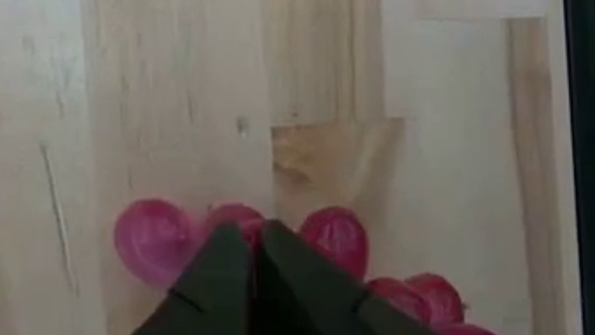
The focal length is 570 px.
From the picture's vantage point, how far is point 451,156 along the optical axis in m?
0.164

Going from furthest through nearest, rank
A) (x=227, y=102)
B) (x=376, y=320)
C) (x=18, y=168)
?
(x=227, y=102)
(x=18, y=168)
(x=376, y=320)

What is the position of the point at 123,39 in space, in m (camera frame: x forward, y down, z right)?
(0.123, -0.029, -0.040)

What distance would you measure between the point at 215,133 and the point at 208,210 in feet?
0.060

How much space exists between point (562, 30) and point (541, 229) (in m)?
0.059

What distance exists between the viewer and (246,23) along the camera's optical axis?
136mm

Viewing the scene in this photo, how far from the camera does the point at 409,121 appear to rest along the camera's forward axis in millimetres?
158

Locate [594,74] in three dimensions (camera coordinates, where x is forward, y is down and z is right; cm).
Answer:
(18.6, -2.9, 8.8)

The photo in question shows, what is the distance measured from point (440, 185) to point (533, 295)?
0.047 m

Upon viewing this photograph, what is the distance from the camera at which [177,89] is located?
129mm

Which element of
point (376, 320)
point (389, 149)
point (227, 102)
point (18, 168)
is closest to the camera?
point (376, 320)

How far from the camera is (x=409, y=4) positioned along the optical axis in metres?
0.156

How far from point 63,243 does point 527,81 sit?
0.446 ft

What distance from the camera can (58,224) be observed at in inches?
4.68

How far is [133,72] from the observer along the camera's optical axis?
12.4 cm

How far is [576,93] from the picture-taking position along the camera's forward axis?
0.184 meters

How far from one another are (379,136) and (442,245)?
1.41 inches

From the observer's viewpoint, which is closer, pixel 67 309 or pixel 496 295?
pixel 67 309

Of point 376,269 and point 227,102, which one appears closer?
point 227,102

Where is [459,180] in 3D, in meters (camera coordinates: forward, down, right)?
(0.166, 0.003, 0.044)

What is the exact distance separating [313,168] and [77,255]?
61mm

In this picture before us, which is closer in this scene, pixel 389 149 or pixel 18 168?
pixel 18 168

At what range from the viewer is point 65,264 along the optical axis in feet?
0.394
